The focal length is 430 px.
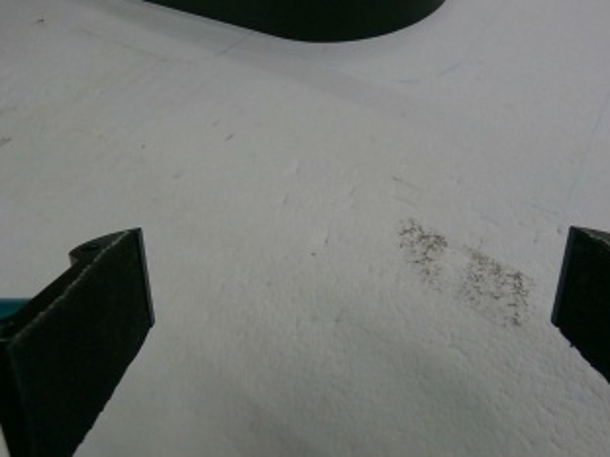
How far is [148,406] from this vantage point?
0.135 m

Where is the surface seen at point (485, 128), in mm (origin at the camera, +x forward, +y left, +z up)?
(196, -84, 46)

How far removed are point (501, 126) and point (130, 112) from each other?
0.190 meters

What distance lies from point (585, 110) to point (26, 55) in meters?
0.337

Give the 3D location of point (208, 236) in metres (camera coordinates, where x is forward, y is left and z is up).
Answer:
(0.174, 0.039, -0.003)

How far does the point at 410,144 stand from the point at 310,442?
0.433ft

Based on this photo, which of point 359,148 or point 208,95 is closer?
point 359,148

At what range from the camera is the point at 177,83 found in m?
0.246

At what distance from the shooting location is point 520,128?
0.636ft

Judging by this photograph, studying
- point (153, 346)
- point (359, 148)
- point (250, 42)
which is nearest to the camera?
point (153, 346)

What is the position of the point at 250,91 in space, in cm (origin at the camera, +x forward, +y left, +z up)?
(23.3, 3.0, 7.5)

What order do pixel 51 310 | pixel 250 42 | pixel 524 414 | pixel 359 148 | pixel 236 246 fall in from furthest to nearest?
1. pixel 250 42
2. pixel 359 148
3. pixel 236 246
4. pixel 524 414
5. pixel 51 310

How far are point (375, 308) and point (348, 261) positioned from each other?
0.022 m

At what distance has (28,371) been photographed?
58mm

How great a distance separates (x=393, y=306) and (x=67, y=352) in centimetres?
10.5

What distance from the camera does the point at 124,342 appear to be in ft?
0.276

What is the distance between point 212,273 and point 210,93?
0.119 m

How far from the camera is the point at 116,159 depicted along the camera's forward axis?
0.210 meters

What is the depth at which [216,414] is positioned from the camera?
13.1 centimetres

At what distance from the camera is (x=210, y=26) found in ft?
0.929

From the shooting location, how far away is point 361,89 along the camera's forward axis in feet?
0.735

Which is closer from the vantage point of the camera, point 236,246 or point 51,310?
point 51,310

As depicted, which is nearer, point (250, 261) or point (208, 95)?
point (250, 261)
